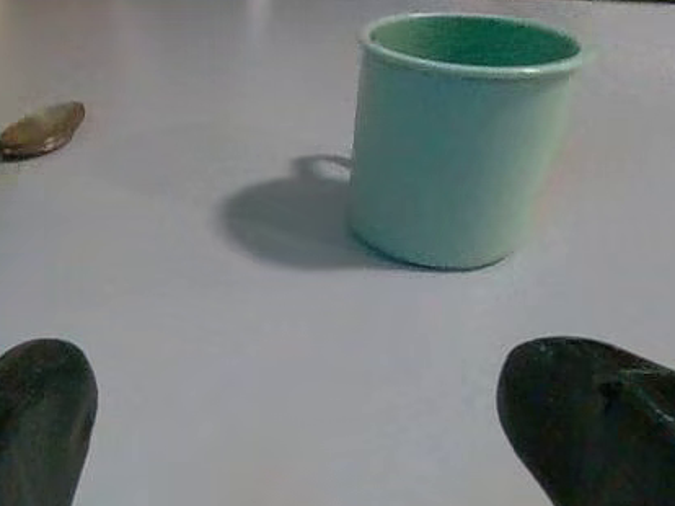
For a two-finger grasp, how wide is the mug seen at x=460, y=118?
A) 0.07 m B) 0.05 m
A
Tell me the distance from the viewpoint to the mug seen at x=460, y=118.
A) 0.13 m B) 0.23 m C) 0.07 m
B
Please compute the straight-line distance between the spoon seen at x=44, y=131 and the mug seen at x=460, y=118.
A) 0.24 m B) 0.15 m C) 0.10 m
A
